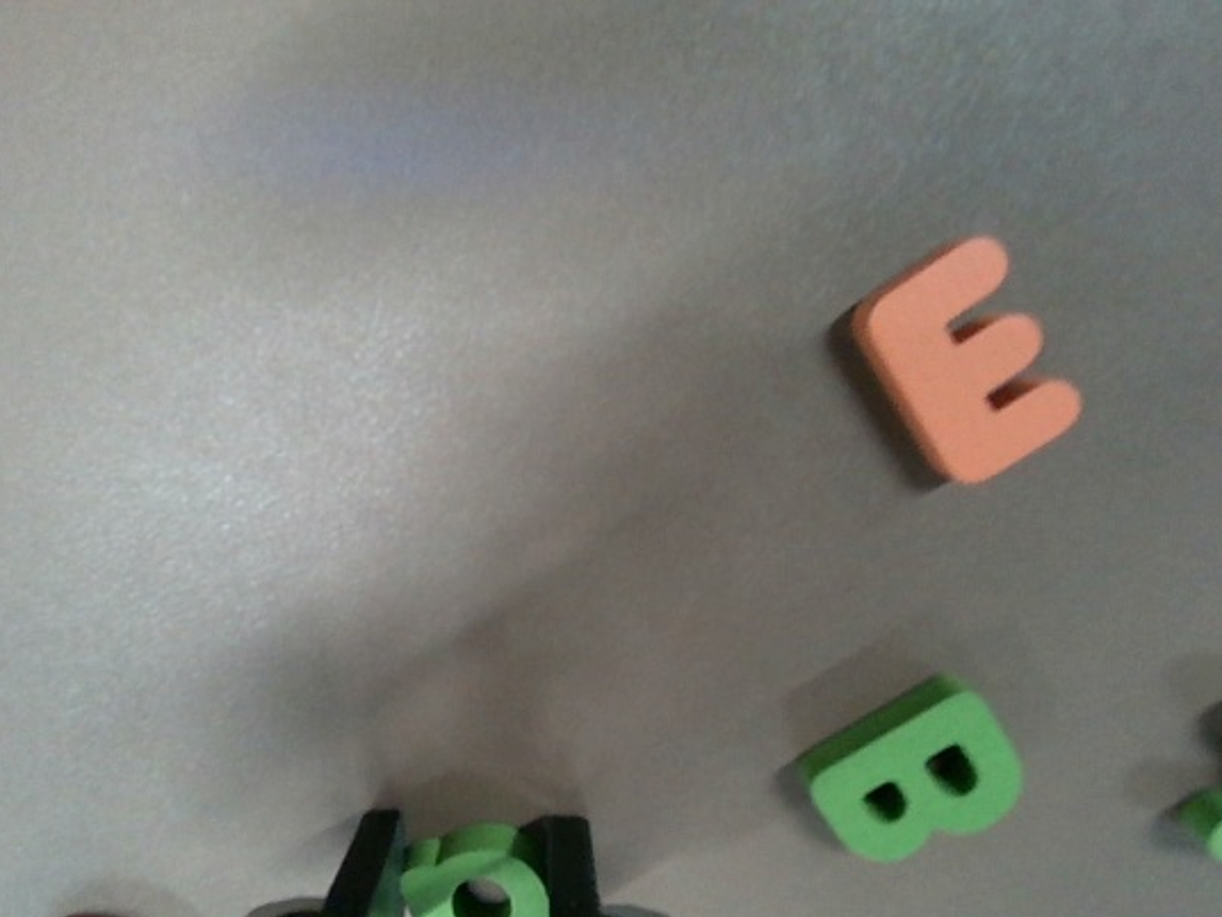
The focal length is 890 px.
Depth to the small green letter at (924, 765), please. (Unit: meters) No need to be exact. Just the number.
0.14
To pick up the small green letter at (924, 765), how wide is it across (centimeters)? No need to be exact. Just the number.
3
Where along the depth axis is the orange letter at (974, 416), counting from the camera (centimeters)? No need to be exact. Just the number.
13
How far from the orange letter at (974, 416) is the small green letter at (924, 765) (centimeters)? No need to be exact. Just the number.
6
